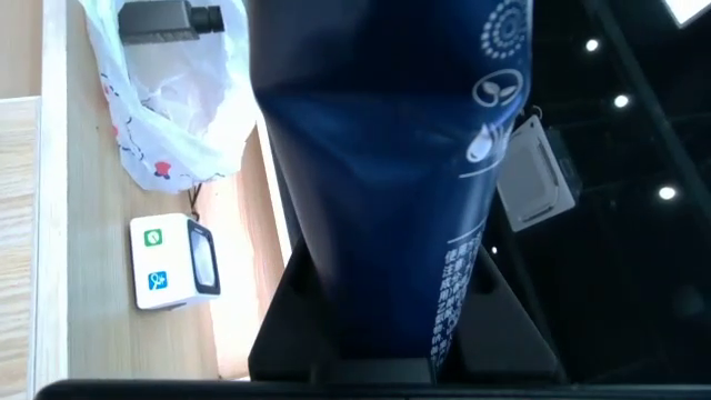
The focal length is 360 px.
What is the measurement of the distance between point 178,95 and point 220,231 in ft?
1.054

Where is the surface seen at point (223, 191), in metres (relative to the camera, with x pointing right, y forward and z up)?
(-0.308, 0.849, 0.020)

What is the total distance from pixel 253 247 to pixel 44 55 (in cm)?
55.7

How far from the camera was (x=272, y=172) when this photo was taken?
804 millimetres

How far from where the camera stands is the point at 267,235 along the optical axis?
82.0 centimetres

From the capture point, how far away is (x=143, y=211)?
42.2cm

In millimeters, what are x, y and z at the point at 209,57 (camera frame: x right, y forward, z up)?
(-232, 574, 226)

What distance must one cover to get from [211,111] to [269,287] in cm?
38.0

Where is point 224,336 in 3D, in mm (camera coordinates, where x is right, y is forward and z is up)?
(-260, 722, -269)

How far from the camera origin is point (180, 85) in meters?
0.592

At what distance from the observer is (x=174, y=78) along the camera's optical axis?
588mm

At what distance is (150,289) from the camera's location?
13.38 inches

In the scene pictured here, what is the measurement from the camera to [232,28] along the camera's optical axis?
0.553 meters

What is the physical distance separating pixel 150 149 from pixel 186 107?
8.65 inches

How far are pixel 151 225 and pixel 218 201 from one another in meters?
0.488

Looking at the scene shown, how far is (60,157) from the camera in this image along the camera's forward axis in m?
0.279

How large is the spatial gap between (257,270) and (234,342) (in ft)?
0.486

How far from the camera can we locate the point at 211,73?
1.907 feet
